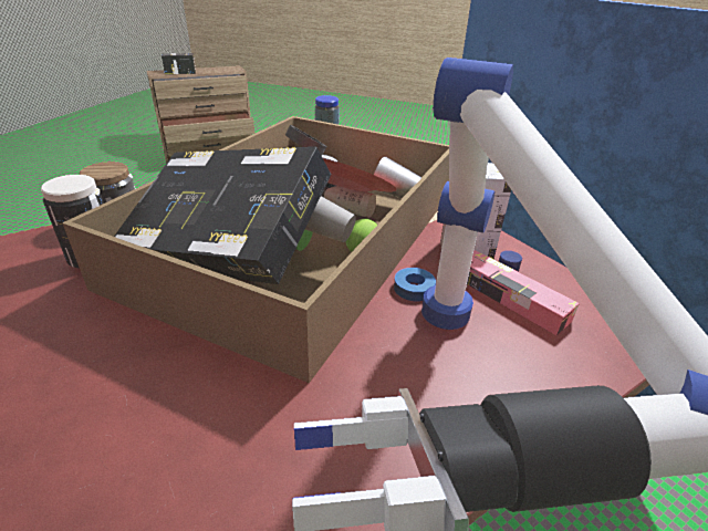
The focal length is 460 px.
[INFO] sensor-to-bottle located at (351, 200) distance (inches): 35.7
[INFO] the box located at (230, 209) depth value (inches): 25.1
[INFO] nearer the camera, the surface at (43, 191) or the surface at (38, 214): surface at (43, 191)
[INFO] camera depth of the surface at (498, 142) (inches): 14.7
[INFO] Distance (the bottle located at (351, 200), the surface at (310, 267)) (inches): 7.8
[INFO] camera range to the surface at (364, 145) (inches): 40.8
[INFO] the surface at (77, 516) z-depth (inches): 16.9
